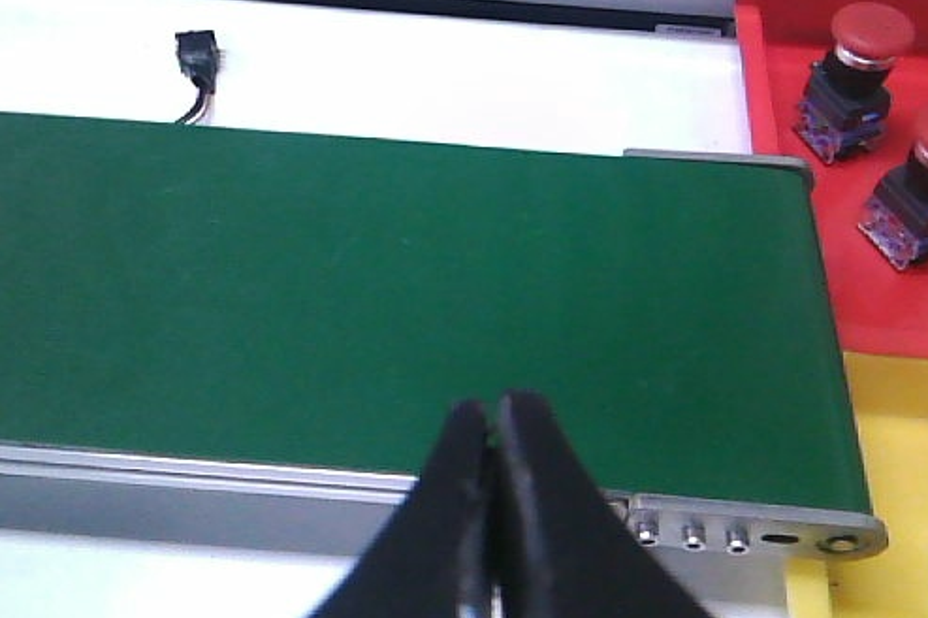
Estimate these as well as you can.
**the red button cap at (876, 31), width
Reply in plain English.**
About 3.6 centimeters.

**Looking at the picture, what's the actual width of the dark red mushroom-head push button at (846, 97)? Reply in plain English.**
About 3.8 centimeters, judging by the image.

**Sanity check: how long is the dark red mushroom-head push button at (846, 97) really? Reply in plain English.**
I'd guess 8.1 centimeters.

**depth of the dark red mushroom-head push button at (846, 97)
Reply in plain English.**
45.3 centimeters or so.

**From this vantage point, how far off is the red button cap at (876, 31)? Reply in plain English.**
43.0 centimeters from the camera.

